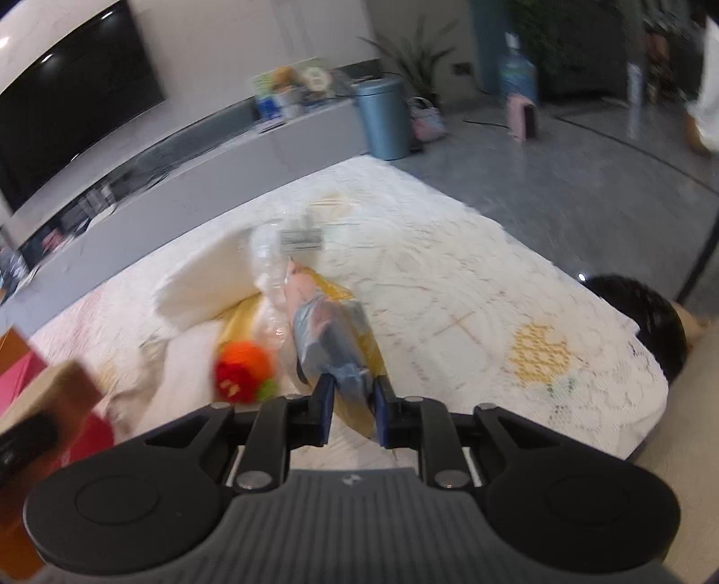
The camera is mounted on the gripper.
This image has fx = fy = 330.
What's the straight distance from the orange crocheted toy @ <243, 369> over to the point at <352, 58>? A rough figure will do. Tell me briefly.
About 2.0 m.
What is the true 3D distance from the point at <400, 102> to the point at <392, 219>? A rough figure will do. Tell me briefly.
Somewhere around 1.3 m.
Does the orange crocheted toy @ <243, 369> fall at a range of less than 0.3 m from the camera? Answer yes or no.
yes
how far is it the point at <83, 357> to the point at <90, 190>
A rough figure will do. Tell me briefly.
Estimated: 1.7 m.
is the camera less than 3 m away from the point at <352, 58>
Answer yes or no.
yes
